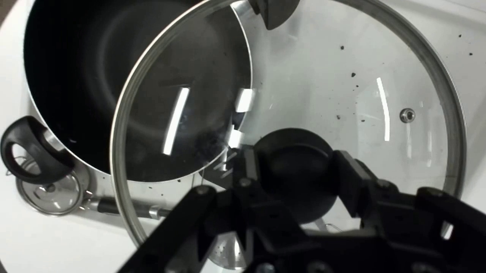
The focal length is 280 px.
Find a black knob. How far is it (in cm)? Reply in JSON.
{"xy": [296, 151], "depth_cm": 15.6}
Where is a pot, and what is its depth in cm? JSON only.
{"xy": [76, 76], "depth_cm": 38.1}
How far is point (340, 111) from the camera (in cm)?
40.6
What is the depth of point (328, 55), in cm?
38.6
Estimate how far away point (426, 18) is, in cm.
35.9
